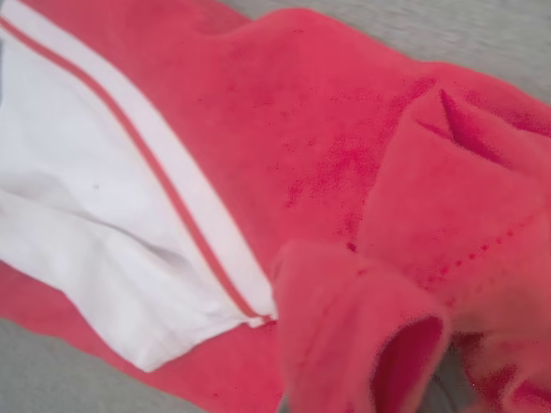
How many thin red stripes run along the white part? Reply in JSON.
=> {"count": 1}
Distance from the spot at (384, 129) to the spot at (201, 32) in m? A rough figure will do. Leave out the unit.
=> 0.08
Give me the range from the camera to the spot at (201, 32). Report lengths in m. A rough figure will do. Leave out the unit.
=> 0.17
Give the depth of the fabric at (330, 124) relative to the camera. Report lengths in m. A rough figure will do. Leave out the unit.
=> 0.15
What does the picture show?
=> A crumpled pinkish-red and white piece of fabric, apparently a garment, lies on a grey surface.
Give me the depth of the spot at (23, 49). Report lengths in m. A rough figure will do. Leave out the unit.
=> 0.19
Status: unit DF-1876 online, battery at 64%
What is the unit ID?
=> DF-1876
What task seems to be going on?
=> Probably handling or folding clothing
